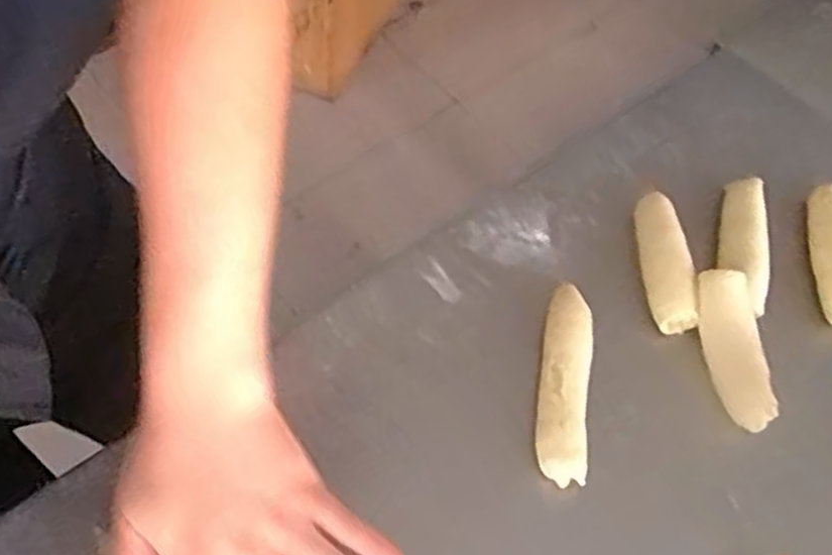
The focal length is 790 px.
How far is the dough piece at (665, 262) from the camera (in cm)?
56.2
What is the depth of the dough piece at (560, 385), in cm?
51.5
